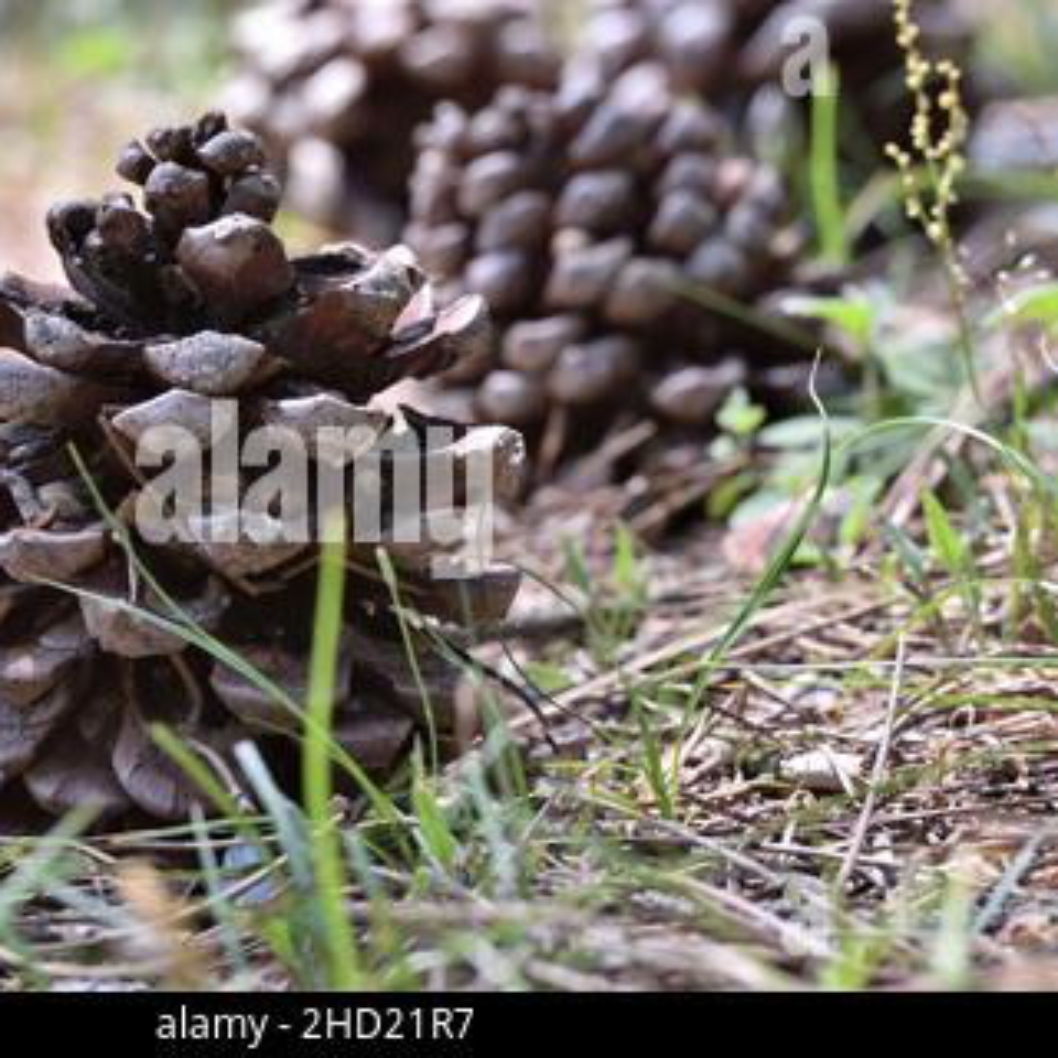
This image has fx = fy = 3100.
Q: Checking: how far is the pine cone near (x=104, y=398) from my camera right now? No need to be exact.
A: 435 millimeters
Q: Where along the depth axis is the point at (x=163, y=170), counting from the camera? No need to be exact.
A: 437 millimeters
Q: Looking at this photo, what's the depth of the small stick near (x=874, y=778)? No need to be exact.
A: 433 millimeters
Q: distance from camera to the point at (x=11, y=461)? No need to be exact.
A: 440 millimeters
